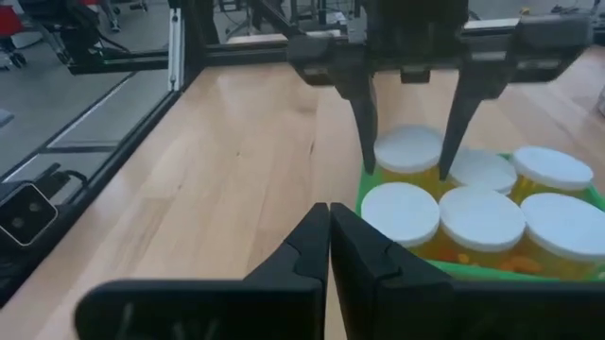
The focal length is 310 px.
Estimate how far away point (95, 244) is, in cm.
27.6
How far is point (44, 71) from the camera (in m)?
3.375
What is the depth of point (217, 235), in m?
0.270
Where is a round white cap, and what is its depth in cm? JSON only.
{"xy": [565, 222], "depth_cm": 16.7}
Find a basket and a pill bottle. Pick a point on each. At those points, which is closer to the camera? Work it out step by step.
Basket: pixel (463, 272), depth ≈ 16.5 cm
Pill bottle: pixel (408, 146), depth ≈ 20.7 cm
Depths: 16.5 < 20.7
Answer: basket
